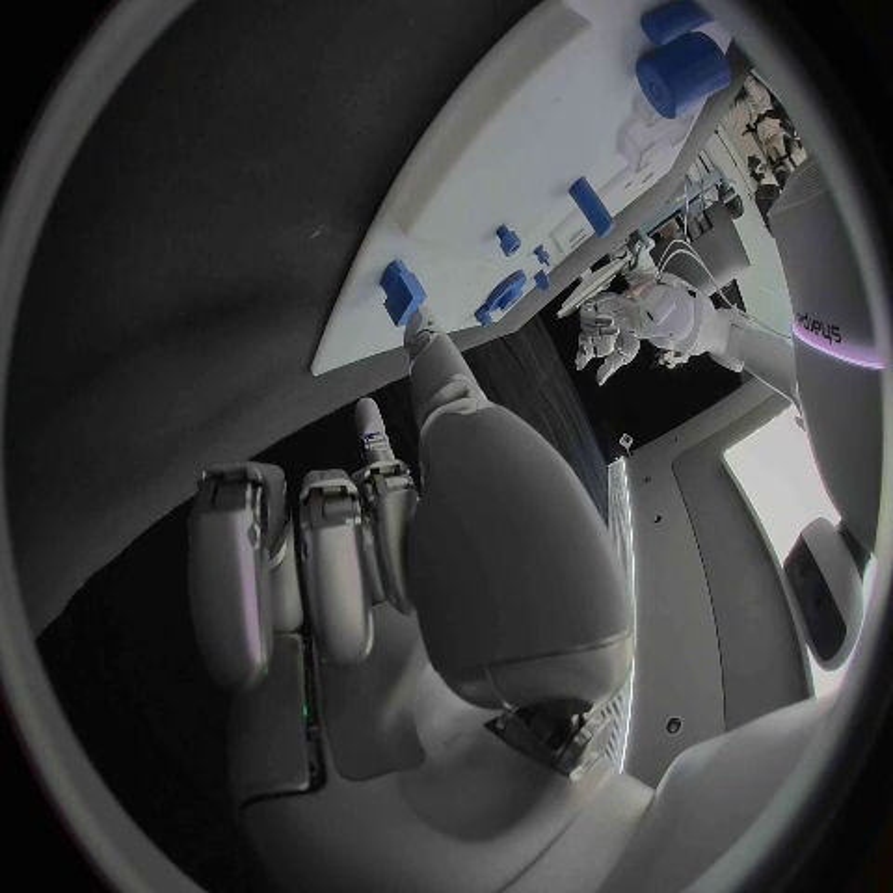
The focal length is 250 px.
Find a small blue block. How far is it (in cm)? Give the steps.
Position in the image: (404, 293)
Edges: (385, 305), (416, 278)
Apparent span = √((416 − 385)² + (305 − 278)²) = 41 px
True span ≈ 2.2 cm
Distance from the camera = focal length × true span / apparent span = 250 × 2.2 / 41 = 13.4 cm
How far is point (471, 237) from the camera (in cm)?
12.8
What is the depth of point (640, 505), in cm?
195.1
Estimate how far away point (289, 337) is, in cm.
12.8
